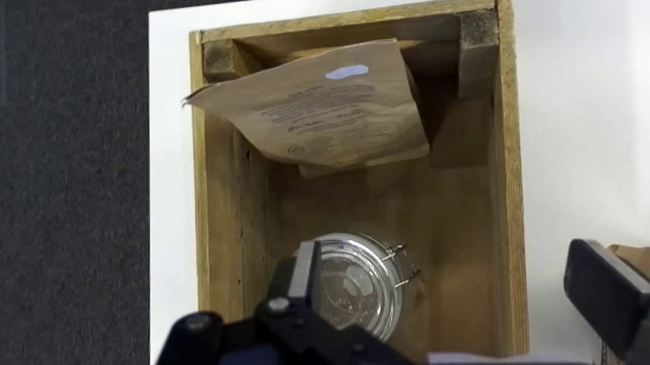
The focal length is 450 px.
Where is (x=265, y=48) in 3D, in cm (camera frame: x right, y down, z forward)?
(-4.3, -9.9, 33.8)

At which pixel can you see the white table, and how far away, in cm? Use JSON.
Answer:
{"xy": [595, 129], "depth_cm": 38.0}

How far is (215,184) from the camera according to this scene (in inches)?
13.21

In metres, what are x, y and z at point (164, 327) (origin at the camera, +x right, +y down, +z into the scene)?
(-0.169, 0.154, 0.481)

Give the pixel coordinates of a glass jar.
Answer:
[365, 283]

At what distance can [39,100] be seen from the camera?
1502mm

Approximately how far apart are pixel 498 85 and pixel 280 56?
0.168 metres

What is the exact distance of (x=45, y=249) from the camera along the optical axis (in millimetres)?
1467

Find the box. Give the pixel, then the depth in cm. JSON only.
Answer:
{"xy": [513, 180], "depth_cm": 26.5}

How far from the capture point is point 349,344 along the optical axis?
0.092 metres

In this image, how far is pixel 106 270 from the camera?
4.591 ft

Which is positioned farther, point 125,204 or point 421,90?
point 125,204

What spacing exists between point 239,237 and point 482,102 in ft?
0.801

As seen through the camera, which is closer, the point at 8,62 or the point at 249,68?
the point at 249,68

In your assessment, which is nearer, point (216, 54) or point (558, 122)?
point (216, 54)

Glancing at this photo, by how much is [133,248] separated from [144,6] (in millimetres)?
730

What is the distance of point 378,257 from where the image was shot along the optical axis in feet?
1.067

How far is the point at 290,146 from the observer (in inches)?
13.97

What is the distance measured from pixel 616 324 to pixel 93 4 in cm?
166.8

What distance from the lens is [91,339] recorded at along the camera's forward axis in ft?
4.598
